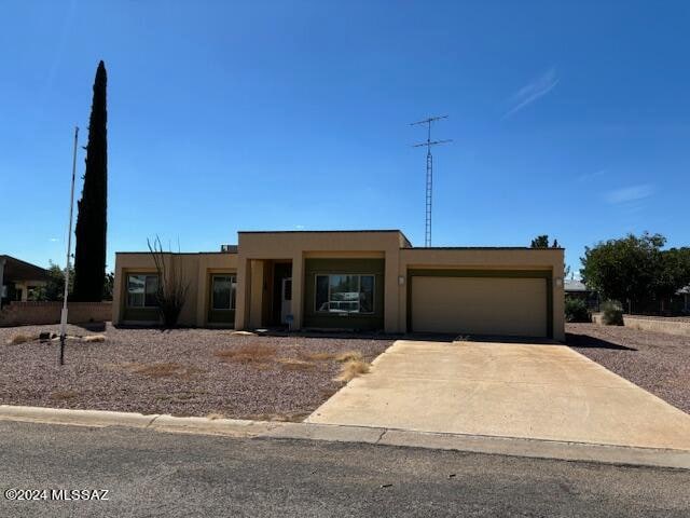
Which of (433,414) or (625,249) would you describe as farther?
(625,249)

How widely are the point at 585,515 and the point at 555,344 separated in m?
15.0

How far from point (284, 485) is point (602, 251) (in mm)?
43385

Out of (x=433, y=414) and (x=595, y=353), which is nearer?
(x=433, y=414)

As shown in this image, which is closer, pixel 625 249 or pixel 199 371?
pixel 199 371

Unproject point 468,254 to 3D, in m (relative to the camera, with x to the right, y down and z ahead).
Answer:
(4.44, -0.17, 21.34)

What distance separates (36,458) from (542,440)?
5.44 metres

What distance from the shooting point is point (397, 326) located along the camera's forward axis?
70.1 ft

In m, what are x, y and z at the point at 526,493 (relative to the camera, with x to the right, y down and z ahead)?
(1.54, 1.99, 5.04)

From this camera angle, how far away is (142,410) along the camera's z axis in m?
8.26

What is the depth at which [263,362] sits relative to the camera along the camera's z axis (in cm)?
1330

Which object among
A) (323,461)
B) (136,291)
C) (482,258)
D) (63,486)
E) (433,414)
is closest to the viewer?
(63,486)

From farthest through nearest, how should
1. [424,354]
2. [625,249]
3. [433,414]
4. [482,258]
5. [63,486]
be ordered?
[625,249], [482,258], [424,354], [433,414], [63,486]

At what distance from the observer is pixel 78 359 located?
13.3m

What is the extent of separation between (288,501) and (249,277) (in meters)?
18.9

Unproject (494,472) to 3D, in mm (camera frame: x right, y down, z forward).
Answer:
(1432, 2042, 5695)

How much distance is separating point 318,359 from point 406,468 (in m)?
8.20

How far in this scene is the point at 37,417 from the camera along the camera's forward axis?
26.2 feet

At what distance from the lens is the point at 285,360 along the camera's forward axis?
1348 centimetres

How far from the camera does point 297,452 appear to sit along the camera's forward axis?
6328 millimetres

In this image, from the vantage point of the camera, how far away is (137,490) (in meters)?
4.96

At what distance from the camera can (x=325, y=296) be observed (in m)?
22.8

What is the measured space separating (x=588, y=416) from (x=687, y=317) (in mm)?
32653
